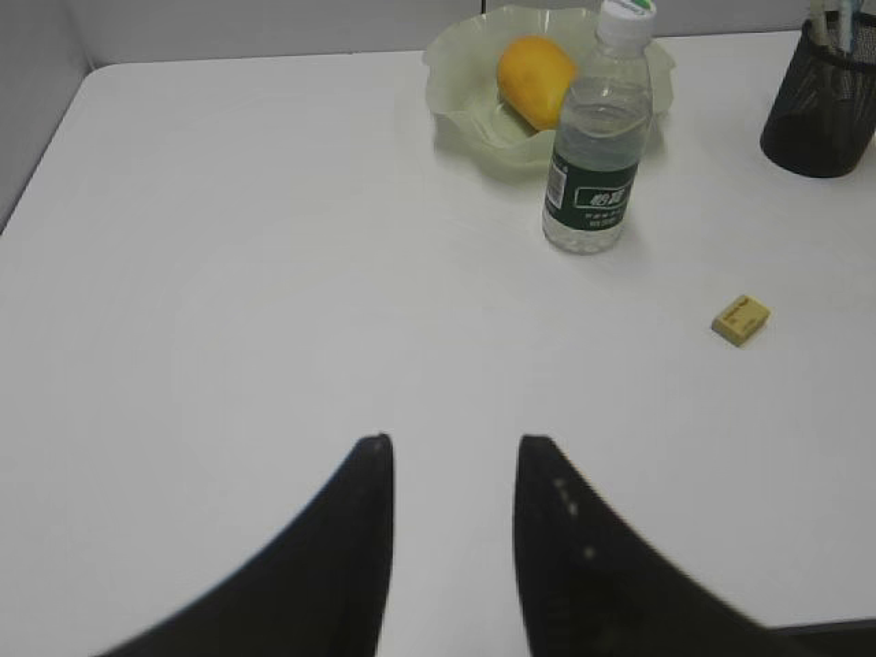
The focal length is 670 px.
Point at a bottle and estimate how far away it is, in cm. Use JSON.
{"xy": [604, 129], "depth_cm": 41.7}
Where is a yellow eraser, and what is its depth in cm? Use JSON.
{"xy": [741, 320], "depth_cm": 43.5}
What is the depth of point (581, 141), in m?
0.427
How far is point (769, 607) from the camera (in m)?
0.331
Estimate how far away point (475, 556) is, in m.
0.347
